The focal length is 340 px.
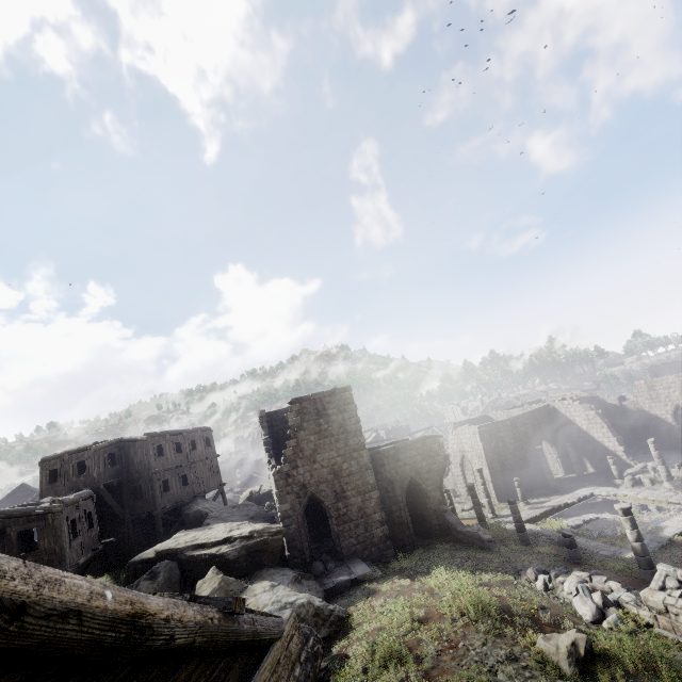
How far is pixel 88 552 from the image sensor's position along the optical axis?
17656 millimetres

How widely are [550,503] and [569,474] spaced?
9570mm

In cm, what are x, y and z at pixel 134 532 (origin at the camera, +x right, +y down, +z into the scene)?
(-1520, 1410, 2514)

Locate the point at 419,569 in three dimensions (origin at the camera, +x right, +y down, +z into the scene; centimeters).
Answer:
(396, 1156, 1725)

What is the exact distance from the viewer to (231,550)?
16875 mm

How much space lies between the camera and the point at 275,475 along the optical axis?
20.0 m

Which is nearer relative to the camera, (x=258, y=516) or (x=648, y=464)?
(x=258, y=516)

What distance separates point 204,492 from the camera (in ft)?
98.7

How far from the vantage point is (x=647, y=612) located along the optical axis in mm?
11555

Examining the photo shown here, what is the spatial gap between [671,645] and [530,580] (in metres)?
4.98

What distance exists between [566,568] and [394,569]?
26.9ft

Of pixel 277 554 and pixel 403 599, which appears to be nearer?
pixel 403 599

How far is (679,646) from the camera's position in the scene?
10.0m

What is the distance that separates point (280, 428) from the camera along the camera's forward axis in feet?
85.8

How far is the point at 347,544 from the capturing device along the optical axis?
19.8 meters

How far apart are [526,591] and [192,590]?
14.6 m

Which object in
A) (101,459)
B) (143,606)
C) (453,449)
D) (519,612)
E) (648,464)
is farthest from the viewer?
(453,449)

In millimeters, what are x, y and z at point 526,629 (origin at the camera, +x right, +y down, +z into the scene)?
(6015, 9325, 11031)

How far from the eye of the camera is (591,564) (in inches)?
650

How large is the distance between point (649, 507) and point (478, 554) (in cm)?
1482

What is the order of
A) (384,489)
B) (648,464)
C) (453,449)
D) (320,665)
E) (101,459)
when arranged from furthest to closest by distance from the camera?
(453,449)
(648,464)
(101,459)
(384,489)
(320,665)

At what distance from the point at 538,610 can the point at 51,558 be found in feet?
66.6

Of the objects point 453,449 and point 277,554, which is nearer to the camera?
point 277,554
